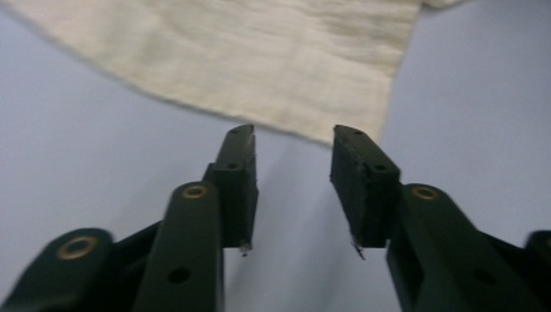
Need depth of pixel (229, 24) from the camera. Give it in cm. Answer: 17.3 centimetres
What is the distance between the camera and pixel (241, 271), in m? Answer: 0.130 metres
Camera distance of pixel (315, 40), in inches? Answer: 6.8 inches
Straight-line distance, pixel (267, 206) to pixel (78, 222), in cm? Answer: 9.0 centimetres
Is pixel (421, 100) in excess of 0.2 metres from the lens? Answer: no
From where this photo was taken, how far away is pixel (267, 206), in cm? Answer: 14.0 centimetres
